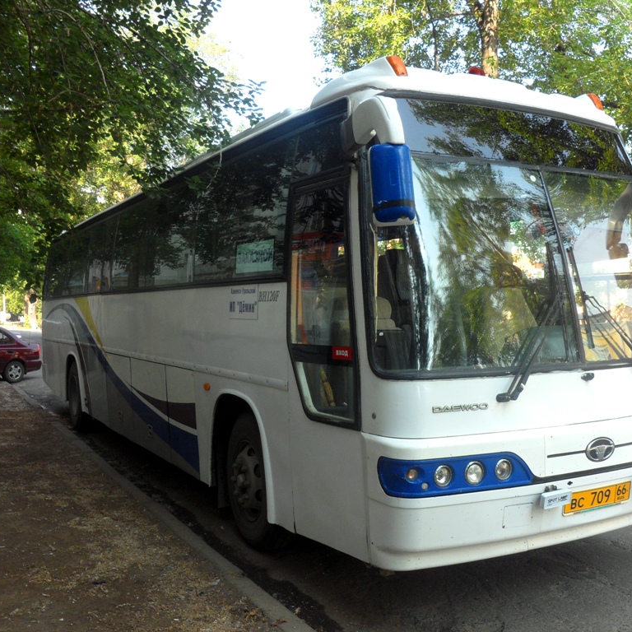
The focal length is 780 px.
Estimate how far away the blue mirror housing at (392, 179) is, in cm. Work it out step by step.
Opposite edges: (388, 143), (394, 225)
True size ≈ 38.3 cm
Size in pixels = sqrt((394 - 388)^2 + (225 - 143)^2) = 82 px
Depth = focal length * true size / size in pixels = 780 * 38.3 / 82 = 364.3 cm
